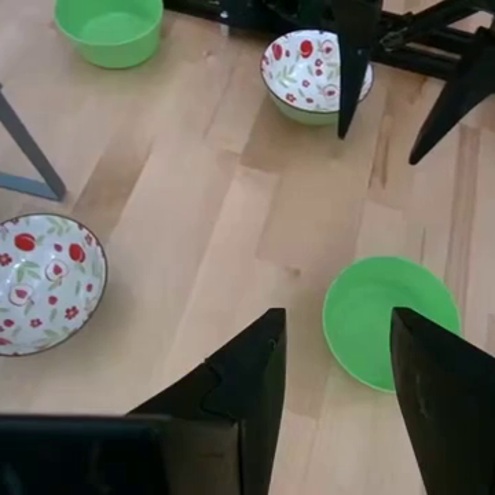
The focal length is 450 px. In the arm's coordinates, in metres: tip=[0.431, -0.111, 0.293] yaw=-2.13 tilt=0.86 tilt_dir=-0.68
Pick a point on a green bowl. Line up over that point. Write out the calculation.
Green bowl: at (382, 283)
Going straight down, the gripper lands at: (246, 445)
Offset right in the image ≈ 0.125 m
Offset up in the image ≈ 0.145 m
Image right, in the arm's axes = (cos(yaw), sin(yaw)) = (cos(-2.13), sin(-2.13)) = (-0.531, -0.848)
Image up, in the arm's axes = (-sin(yaw), cos(yaw)) = (0.848, -0.531)
Move = offset right * image right + offset up * image up = 0.125 * (-0.531, -0.848) + 0.145 * (0.848, -0.531) = (0.057, -0.183) m
Target = tip + move = (0.431, -0.111) + (0.057, -0.183) = (0.488, -0.294) m
Distance to move = sqrt(0.057^2 + (-0.183)^2) = 0.192 m
Already lined up (within 0.02 m)? 0.192 >= 0.02, so no
